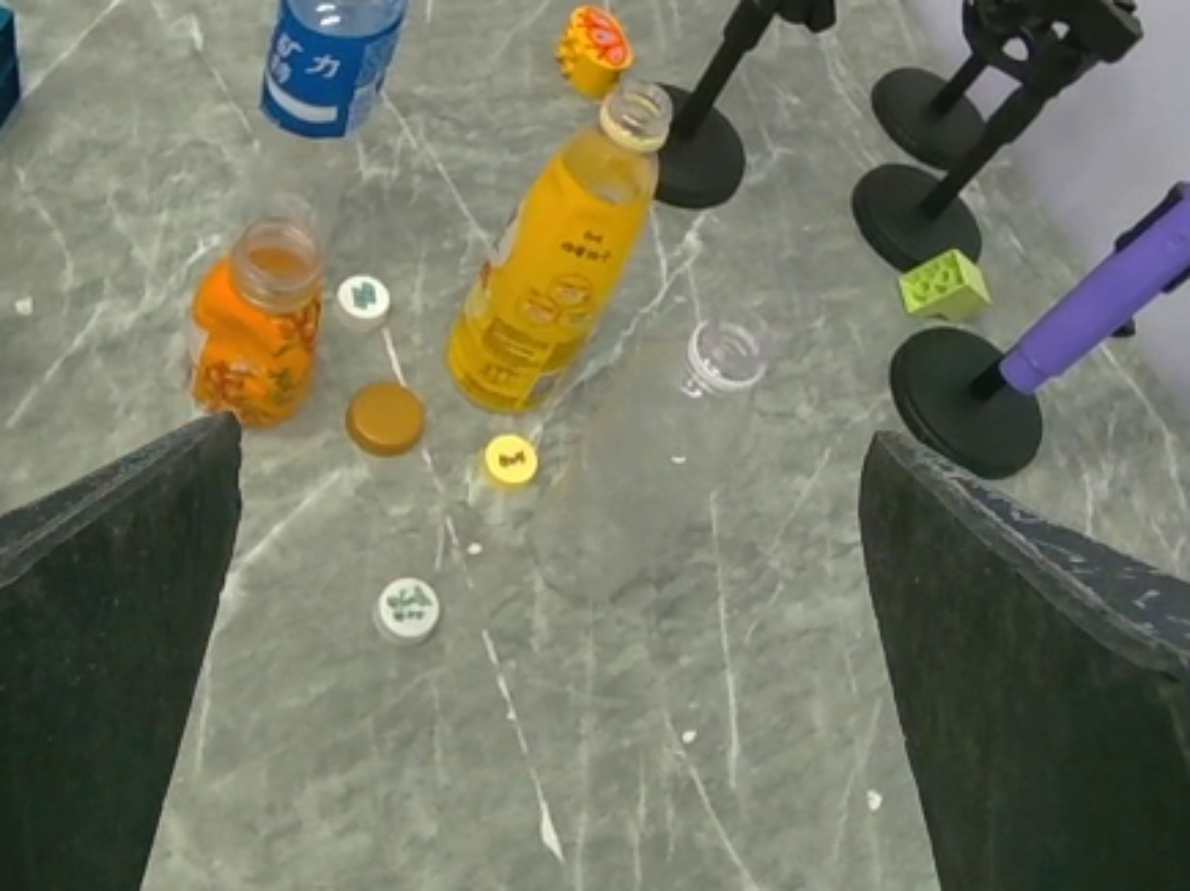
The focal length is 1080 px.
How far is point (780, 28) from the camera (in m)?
0.923
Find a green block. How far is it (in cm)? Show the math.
Pixel: (947, 286)
Opposite edges: (909, 309), (980, 273)
Apparent size = sqrt((980 - 909)^2 + (309 - 273)^2) = 80 px
True size: about 5.5 cm
Distance = focal length * true size / apparent size = 1080 * 5.5 / 80 = 74.2 cm
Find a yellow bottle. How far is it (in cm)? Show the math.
Pixel: (557, 259)
Opposite edges: (514, 217), (621, 273)
Apparent size = sqrt((621 - 514)^2 + (273 - 217)^2) = 121 px
True size: about 5.7 cm
Distance = focal length * true size / apparent size = 1080 * 5.7 / 121 = 50.9 cm
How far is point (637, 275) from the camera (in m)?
0.700
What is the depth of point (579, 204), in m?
0.481
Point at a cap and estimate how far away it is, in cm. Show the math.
Pixel: (387, 415)
Opposite edges: (359, 392), (413, 446)
Apparent size = sqrt((413 - 359)^2 + (446 - 392)^2) = 76 px
True size: about 4.1 cm
Distance = focal length * true size / apparent size = 1080 * 4.1 / 76 = 58.3 cm
